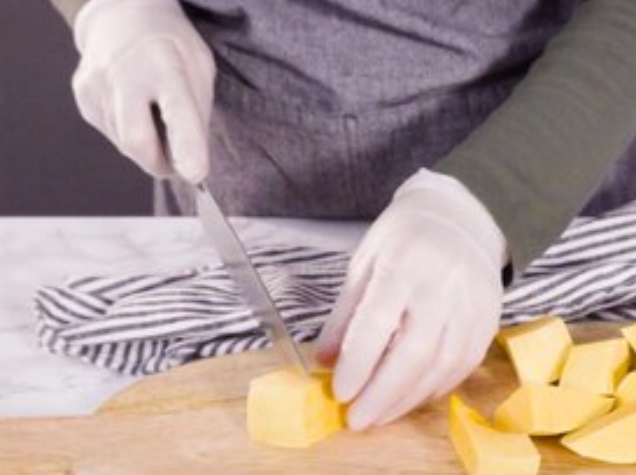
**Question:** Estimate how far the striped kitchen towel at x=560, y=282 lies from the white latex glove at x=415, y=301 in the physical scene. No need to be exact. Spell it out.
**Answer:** fourteen centimetres

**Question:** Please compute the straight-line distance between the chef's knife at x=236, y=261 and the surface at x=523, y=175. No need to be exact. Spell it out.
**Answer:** sixteen centimetres

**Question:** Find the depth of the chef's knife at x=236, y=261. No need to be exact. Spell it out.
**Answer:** ninety-eight centimetres

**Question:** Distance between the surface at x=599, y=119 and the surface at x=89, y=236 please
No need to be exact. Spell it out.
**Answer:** thirty-five centimetres

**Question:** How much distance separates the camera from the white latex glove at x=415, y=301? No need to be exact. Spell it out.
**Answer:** ninety-six centimetres

